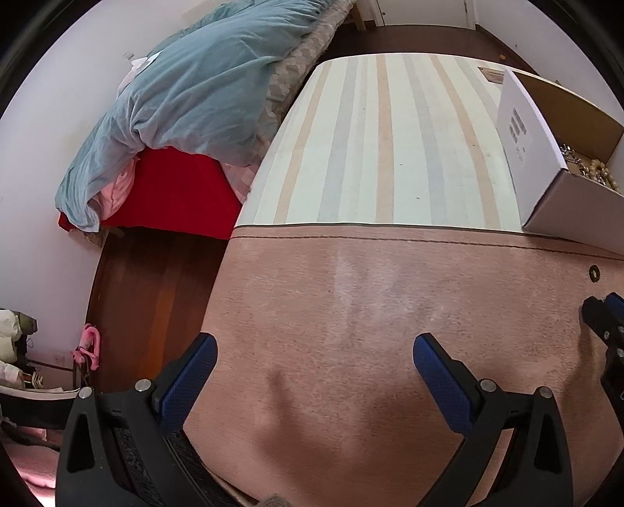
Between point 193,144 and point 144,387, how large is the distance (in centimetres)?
29.3

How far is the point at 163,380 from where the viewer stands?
0.07 meters

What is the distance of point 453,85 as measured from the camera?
189 mm

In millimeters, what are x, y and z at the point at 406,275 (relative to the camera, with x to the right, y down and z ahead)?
(60, 7, 147)

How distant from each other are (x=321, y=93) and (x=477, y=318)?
0.988ft

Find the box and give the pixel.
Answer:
[546, 155]

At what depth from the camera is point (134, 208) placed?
552 mm

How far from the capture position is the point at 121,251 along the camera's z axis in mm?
1166

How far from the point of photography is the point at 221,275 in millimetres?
200

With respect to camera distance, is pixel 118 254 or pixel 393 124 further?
pixel 118 254

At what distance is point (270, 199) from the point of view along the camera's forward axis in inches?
8.26

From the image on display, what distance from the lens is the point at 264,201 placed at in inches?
8.33

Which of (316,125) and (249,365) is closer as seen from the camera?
(249,365)

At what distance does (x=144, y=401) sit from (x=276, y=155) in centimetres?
23.8

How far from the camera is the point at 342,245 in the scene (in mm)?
170

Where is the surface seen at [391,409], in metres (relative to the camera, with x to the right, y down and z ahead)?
(0.047, 0.088, 0.121)

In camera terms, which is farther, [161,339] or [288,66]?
[161,339]

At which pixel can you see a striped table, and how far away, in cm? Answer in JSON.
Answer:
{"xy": [389, 137], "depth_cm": 19.0}

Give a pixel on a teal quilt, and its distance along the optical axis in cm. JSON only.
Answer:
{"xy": [188, 101], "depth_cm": 21.6}

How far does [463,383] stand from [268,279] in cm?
14.9
